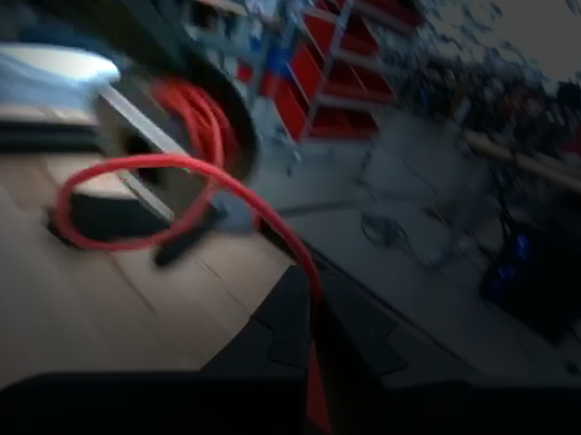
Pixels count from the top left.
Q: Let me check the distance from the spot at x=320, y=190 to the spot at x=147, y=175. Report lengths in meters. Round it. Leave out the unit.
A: 2.8
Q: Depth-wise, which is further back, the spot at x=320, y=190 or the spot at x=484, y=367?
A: spot at x=320, y=190
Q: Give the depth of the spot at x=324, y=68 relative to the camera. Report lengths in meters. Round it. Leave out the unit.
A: 2.9
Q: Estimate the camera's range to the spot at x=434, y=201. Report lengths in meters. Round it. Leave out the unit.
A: 3.6
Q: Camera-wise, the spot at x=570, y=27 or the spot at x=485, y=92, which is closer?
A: spot at x=570, y=27
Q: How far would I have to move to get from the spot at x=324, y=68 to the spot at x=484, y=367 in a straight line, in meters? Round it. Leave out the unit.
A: 2.1
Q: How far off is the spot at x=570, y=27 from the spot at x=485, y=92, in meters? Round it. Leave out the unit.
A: 0.9
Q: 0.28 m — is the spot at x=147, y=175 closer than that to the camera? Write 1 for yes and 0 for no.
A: 1
